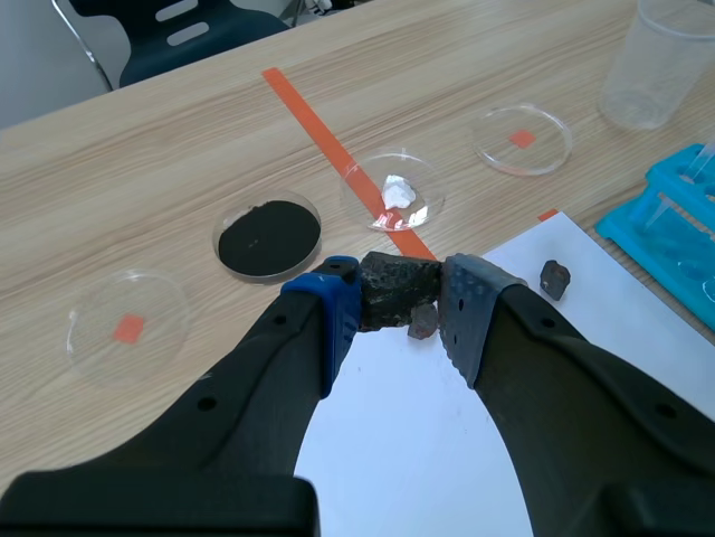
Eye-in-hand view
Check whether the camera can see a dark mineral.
yes
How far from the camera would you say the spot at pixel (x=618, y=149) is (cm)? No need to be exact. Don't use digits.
forty-one centimetres
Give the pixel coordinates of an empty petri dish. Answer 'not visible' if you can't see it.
(x=125, y=324)
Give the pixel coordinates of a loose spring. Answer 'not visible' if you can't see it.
not visible
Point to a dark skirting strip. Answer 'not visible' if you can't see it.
not visible
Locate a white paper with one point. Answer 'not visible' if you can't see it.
(x=446, y=425)
